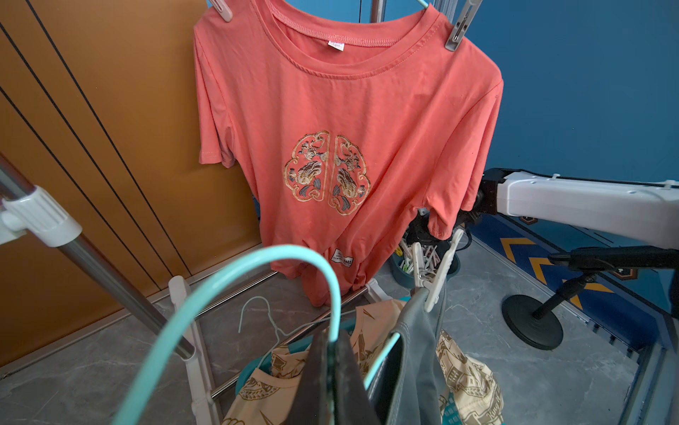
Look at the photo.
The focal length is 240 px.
Q1. Out of pixel (279, 79) and pixel (549, 347), which one is the farther away? Answer in JSON.
A1. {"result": "pixel (549, 347)"}

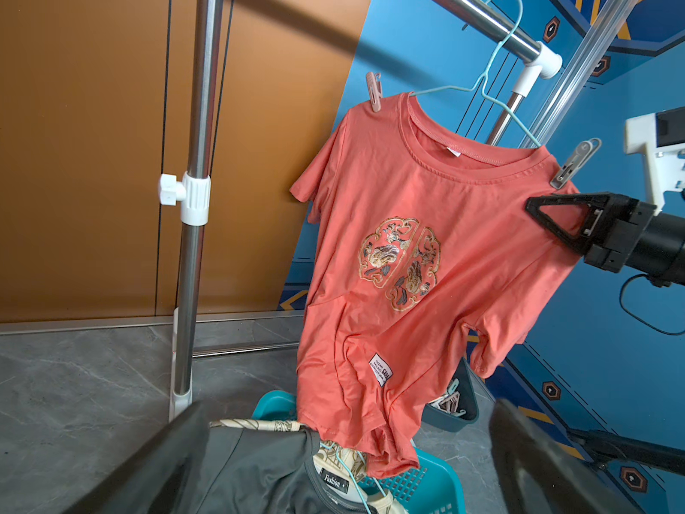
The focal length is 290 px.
Q2. Out of pixel (418, 391) and the grey clothespin at pixel (572, 162), which one is the farther away? Answer in JSON.
A2. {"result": "pixel (418, 391)"}

